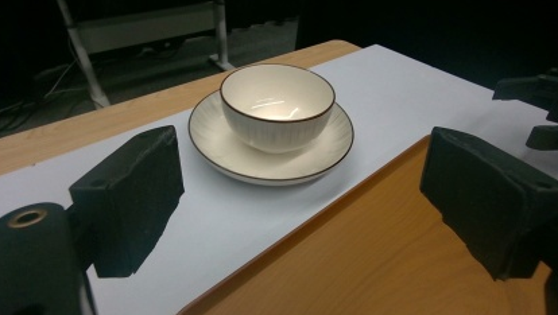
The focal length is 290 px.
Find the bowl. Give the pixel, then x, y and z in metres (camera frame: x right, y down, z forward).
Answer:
(278, 107), at (-0.001, -0.061, 0.355)

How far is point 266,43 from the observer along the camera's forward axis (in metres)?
2.32

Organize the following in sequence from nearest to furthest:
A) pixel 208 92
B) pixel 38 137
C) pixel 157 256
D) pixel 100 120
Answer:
pixel 157 256 < pixel 38 137 < pixel 100 120 < pixel 208 92

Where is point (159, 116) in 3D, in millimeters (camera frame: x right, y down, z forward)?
(-165, -57, 407)

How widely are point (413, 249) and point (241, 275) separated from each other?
0.15 m

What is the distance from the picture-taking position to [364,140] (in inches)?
14.30

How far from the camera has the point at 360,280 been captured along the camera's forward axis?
22.7 centimetres

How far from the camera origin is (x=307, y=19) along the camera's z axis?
141.6 centimetres

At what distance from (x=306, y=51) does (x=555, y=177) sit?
1.474ft

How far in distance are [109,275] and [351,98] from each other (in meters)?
0.41

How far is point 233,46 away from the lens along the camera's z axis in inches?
88.08

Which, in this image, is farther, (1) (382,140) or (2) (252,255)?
(1) (382,140)

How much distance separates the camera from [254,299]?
212 millimetres

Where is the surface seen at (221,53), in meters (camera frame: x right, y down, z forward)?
(-0.366, -0.670, 1.877)

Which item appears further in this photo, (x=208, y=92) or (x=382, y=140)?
(x=208, y=92)

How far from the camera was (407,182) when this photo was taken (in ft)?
1.01

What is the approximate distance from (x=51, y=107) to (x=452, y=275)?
6.377 feet

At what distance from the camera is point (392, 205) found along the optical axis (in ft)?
0.94
